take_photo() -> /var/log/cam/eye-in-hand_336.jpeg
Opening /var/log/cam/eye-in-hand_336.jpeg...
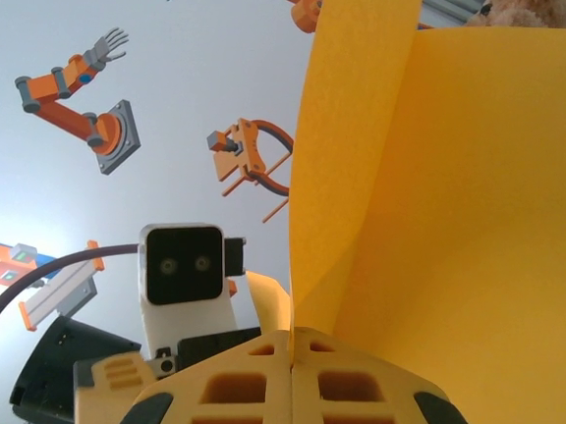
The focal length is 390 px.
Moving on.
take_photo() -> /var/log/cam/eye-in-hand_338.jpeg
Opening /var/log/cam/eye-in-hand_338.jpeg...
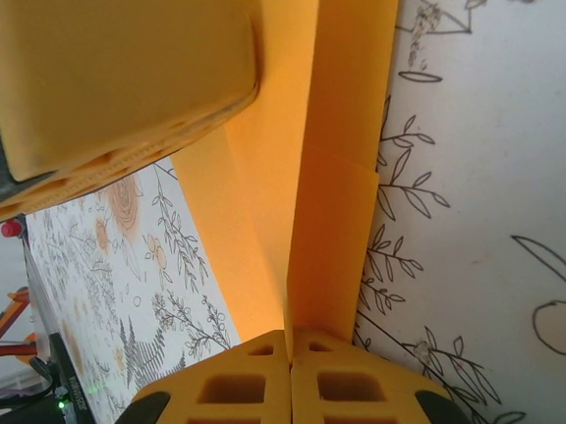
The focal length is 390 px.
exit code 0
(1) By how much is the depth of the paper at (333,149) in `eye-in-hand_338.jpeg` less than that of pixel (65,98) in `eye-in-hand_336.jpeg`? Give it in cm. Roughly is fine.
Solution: 53 centimetres
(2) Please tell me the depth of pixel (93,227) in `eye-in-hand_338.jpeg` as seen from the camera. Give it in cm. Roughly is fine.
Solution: 24 centimetres
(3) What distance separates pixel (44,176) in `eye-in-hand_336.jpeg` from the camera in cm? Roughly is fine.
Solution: 61 centimetres
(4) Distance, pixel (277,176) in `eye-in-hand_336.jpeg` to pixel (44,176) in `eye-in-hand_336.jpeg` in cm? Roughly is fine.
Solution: 37 centimetres
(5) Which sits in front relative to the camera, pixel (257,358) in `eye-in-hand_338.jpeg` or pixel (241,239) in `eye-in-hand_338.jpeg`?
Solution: pixel (257,358) in `eye-in-hand_338.jpeg`
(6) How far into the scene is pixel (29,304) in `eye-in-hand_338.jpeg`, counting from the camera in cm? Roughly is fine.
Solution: 65 centimetres
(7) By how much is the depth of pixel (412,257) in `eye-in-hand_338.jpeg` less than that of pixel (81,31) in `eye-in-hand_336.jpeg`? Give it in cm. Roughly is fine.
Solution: 51 centimetres
